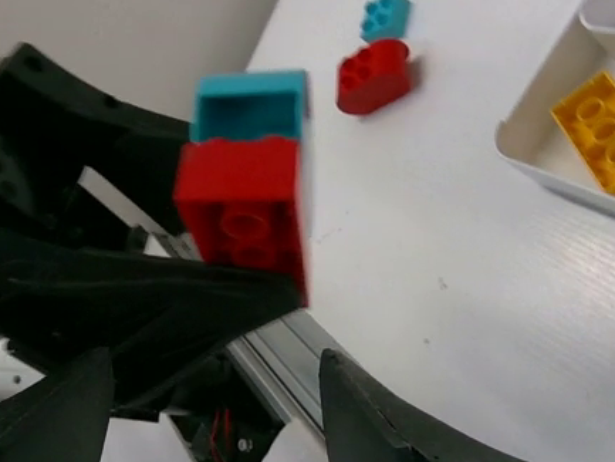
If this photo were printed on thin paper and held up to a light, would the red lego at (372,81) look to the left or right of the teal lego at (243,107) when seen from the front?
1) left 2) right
2)
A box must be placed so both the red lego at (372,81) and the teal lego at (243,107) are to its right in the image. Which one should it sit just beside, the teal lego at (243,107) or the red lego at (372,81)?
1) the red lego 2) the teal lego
2)
